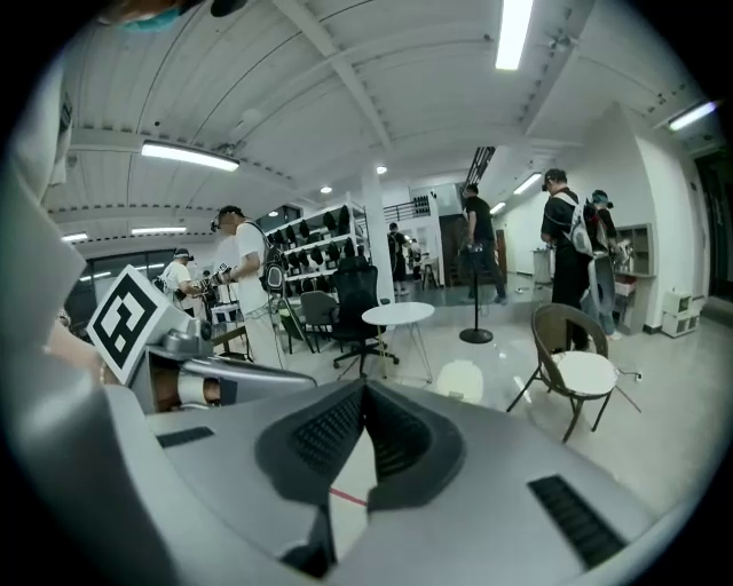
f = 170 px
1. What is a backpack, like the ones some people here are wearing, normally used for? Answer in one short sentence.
It is used for carrying belongings on the back.
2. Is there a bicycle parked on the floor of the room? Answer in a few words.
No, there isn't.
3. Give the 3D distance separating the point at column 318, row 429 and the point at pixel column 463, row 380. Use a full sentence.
Taking depth into account, the point at column 318, row 429 and the point at pixel column 463, row 380 are 2.9ft apart.
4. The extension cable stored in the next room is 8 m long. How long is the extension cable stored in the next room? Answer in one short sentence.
The extension cable is 8 m long.
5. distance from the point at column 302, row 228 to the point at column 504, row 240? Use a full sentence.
The actual distance between the point at column 302, row 228 and the point at column 504, row 240 is close to 14.0ft.
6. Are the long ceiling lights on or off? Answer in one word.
On
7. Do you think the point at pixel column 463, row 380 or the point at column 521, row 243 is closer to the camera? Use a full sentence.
Of the point at pixel column 463, row 380 and the point at column 521, row 243, the shallower in depth is the point at pixel column 463, row 380.
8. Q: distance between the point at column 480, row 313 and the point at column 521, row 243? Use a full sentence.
Between the point at column 480, row 313 and the point at column 521, row 243, the distance is 13.2ft.
